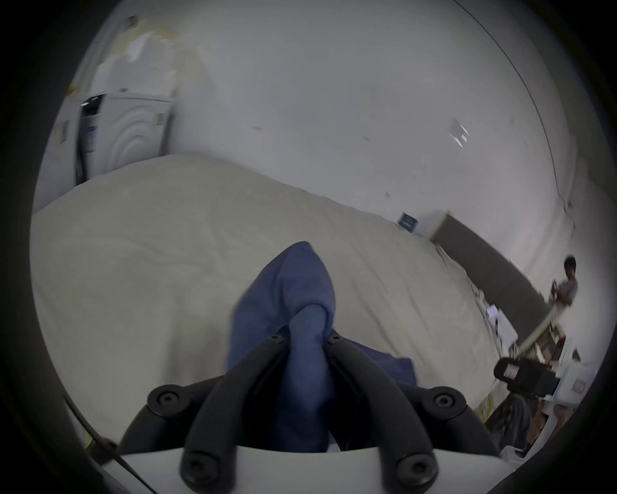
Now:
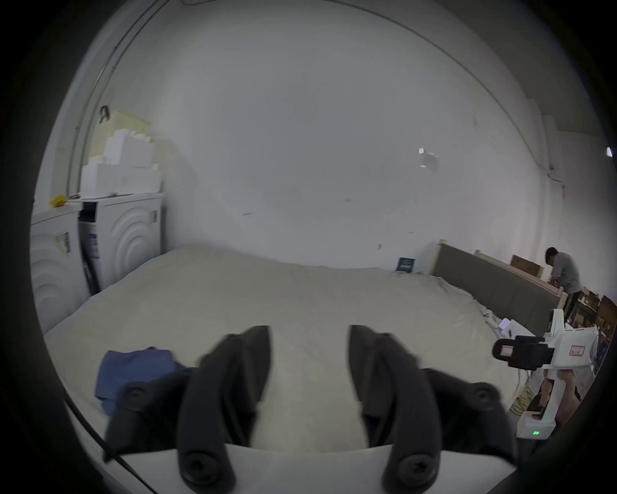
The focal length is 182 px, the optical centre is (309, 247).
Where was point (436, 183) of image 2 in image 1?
[459, 155]
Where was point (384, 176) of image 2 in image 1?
[409, 127]
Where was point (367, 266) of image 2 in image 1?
[369, 211]
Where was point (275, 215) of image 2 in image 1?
[287, 134]
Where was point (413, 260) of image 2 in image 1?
[415, 221]
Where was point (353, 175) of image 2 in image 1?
[378, 115]
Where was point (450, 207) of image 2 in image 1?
[465, 184]
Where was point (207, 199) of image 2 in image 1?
[219, 108]
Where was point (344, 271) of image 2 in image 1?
[346, 207]
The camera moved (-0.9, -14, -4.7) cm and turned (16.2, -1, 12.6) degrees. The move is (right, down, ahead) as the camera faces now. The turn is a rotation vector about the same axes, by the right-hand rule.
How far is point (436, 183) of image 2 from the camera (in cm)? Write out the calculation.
In image 1: (459, 155)
Lens distortion: too large to triangulate
Depth by eye ~ 127.8 cm
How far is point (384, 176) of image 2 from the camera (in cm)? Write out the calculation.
In image 1: (409, 127)
Lens distortion: too large to triangulate
Depth by eye ~ 120.0 cm
